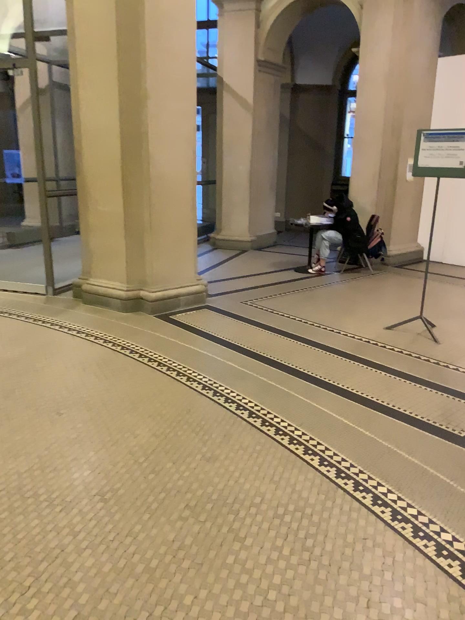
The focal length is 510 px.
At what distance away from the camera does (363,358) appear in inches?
162

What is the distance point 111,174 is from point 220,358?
217 centimetres

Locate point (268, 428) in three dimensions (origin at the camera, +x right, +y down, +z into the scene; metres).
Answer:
(0.22, 0.74, 3.02)

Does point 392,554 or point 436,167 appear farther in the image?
point 436,167

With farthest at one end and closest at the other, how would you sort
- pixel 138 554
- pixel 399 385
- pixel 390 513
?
pixel 399 385 → pixel 390 513 → pixel 138 554

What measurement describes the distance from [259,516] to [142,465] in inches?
27.0

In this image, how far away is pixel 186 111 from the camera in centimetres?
498

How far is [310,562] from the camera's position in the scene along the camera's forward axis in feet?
6.61

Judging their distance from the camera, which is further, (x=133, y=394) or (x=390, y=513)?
(x=133, y=394)

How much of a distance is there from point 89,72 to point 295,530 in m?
4.47

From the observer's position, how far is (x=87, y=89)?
4953 mm

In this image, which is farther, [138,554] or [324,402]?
[324,402]

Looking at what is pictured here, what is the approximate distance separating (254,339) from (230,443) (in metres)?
1.76

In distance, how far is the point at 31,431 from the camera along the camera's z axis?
2.93 m

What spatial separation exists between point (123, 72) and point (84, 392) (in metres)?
3.08

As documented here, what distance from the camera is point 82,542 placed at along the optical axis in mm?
2090

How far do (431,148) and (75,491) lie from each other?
12.8 ft

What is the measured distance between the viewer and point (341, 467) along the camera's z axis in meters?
2.64

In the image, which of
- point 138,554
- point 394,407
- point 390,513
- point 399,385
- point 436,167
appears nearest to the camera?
point 138,554

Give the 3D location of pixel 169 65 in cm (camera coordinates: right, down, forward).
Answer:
(-58, -224, 484)

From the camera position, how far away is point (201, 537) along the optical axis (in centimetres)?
213

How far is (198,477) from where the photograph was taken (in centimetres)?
255

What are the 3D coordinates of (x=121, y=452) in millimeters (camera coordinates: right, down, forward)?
(-588, 797, 2736)
